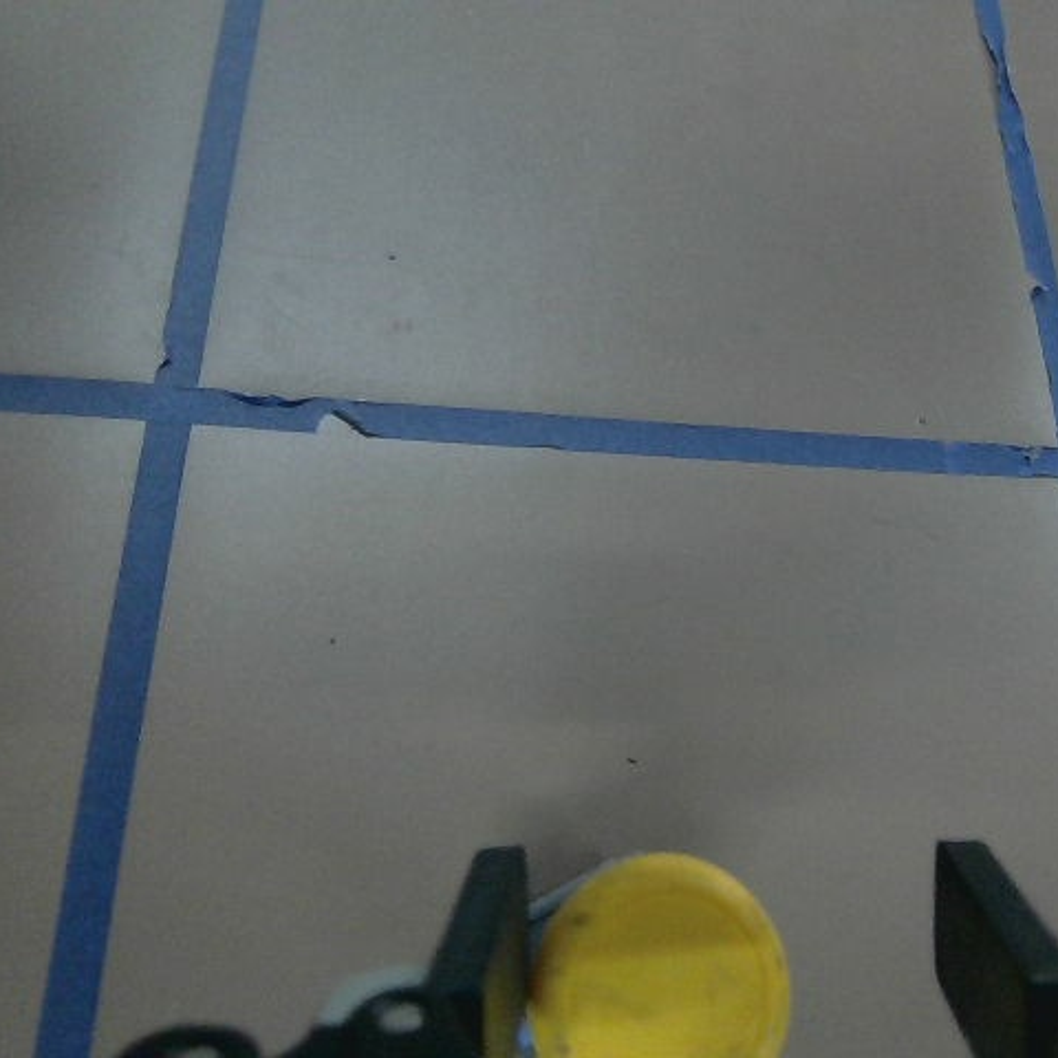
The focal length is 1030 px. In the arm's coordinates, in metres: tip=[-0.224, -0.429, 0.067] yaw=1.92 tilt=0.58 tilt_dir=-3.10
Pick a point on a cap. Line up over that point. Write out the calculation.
Cap: at (657, 966)
Going straight down, the gripper lands at: (727, 898)
Offset right in the picture ~ -0.011 m
Offset up in the picture ~ -0.009 m
Picture right, in the arm's axes = (cos(yaw), sin(yaw)) = (cos(1.92), sin(1.92)) = (-0.342, 0.940)
Picture up, in the arm's axes = (-sin(yaw), cos(yaw)) = (-0.940, -0.342)
Move = offset right * picture right + offset up * picture up = -0.011 * (-0.342, 0.940) + (-0.009) * (-0.940, -0.342) = (0.012, -0.007) m
New position = tip + move = (-0.224, -0.429) + (0.012, -0.007) = (-0.212, -0.436) m
Distance to move = sqrt(0.012**2 + (-0.007)**2) = 0.014 m
Lined up before the move (within 0.02 m)? 0.014 < 0.02, so yes
